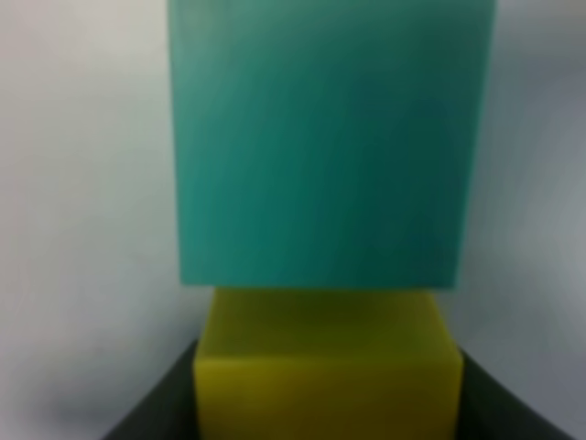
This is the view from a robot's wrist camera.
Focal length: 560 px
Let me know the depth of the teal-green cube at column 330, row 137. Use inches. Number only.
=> 3.3
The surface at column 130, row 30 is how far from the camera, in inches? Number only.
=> 4.8
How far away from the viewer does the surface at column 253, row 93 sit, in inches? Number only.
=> 3.3
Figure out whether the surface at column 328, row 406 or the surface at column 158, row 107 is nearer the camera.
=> surface at column 328, row 406
